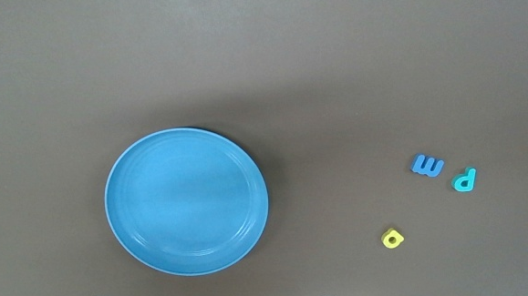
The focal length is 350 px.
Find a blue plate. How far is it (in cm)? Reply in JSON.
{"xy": [186, 197], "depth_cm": 44.5}
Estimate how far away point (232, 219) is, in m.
0.454
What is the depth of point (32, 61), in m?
0.389
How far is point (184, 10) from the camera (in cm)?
37.7
